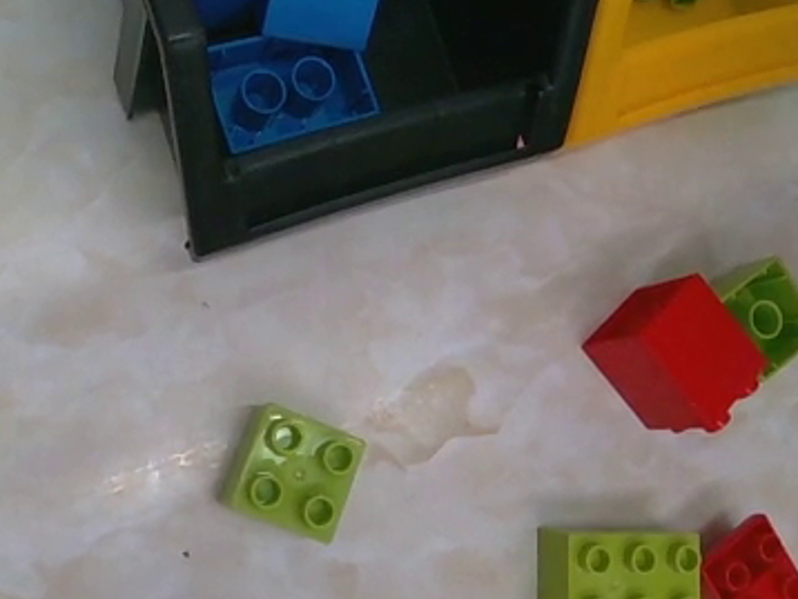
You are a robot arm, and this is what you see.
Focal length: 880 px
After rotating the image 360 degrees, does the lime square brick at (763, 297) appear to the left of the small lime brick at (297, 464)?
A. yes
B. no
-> B
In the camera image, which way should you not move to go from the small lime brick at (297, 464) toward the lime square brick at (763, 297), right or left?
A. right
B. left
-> B
